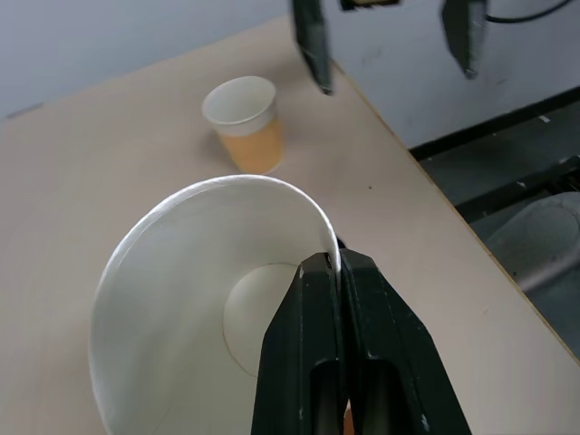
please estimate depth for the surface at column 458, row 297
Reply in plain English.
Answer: The surface at column 458, row 297 sits about 279 mm away.
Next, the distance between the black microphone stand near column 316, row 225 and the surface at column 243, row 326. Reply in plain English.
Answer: I can't spot any black microphone stand.
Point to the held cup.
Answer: column 190, row 299
